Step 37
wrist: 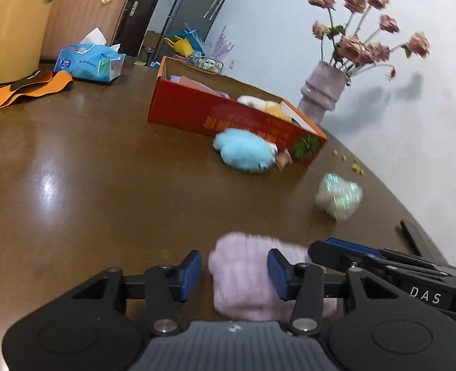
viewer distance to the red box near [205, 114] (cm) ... 35
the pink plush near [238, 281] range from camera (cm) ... 14
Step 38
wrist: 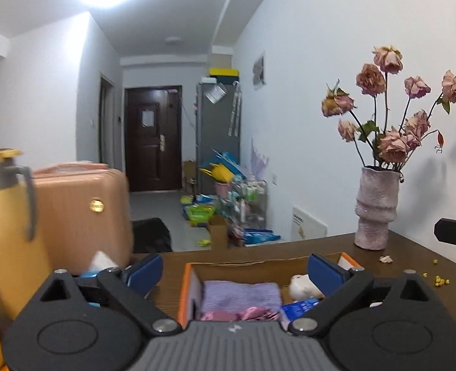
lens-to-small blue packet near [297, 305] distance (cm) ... 36
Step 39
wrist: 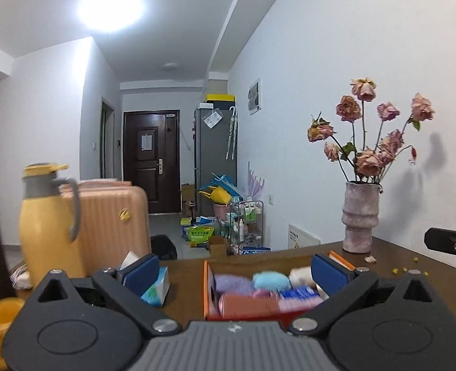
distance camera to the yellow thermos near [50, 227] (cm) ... 36
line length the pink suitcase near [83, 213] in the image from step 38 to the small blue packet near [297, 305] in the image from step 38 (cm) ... 44
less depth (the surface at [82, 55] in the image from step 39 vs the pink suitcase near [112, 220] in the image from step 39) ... pink suitcase near [112, 220] in the image from step 39
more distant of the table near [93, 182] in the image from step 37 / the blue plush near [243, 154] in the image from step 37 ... blue plush
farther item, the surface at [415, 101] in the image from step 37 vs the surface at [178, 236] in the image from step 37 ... surface at [415, 101] in the image from step 37
